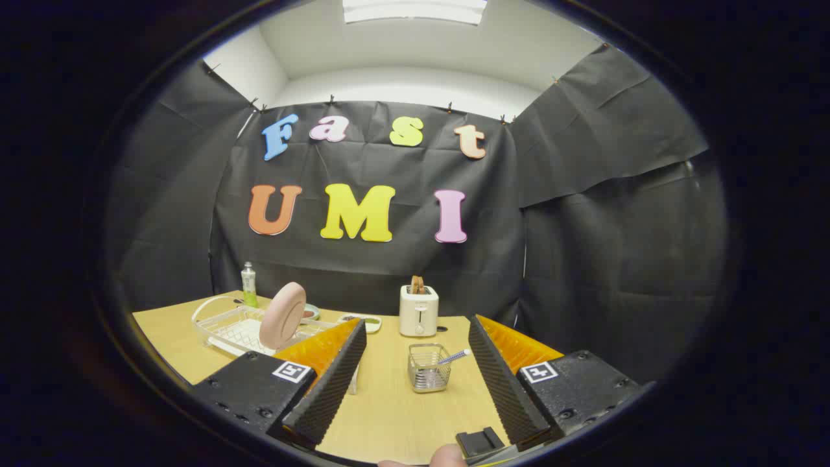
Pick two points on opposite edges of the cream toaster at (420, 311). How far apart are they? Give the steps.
Physical size ≈ 11.8 cm
Edge pixels: (399, 310), (438, 312)
Apparent size = sqrt((438 - 399)^2 + (312 - 310)^2) = 39 px
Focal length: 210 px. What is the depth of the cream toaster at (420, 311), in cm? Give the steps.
Depth = focal length * physical size / apparent size = 210 * 11.8 / 39 = 63.5 cm
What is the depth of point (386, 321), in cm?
71.1
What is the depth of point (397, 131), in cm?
96.0
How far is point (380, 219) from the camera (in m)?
0.917
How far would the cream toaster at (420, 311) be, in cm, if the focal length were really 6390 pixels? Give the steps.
Depth = focal length * physical size / apparent size = 6390 * 11.8 / 39 = 1933.4 cm
